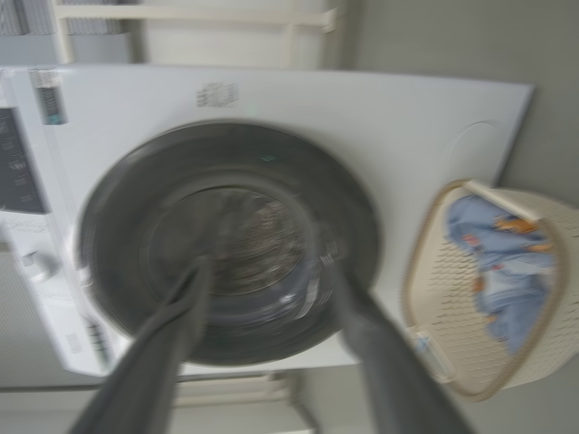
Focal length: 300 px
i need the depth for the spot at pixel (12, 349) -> Around 1486 mm
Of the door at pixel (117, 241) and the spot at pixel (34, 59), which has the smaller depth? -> The door at pixel (117, 241)
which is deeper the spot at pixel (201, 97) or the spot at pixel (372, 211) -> The spot at pixel (372, 211)
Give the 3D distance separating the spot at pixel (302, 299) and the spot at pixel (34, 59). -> Around 1196 mm
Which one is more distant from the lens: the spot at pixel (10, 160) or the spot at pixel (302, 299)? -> The spot at pixel (302, 299)
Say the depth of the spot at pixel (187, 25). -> Around 1017 mm
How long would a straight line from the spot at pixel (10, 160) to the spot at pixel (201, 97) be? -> Around 275 mm
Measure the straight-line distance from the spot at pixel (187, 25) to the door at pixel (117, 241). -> Around 951 mm
